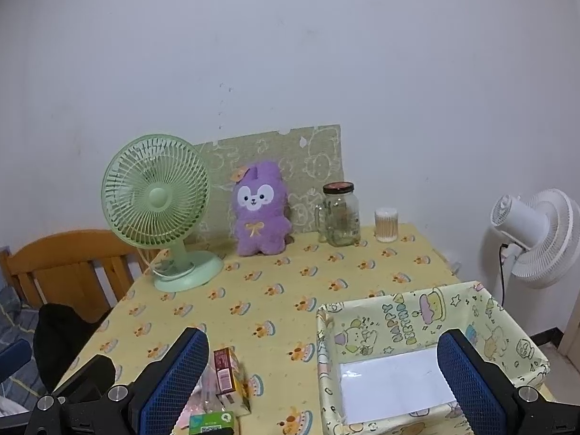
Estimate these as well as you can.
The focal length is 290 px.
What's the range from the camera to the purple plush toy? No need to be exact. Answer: ~0.66 metres
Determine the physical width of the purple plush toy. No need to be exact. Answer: ~0.12 metres
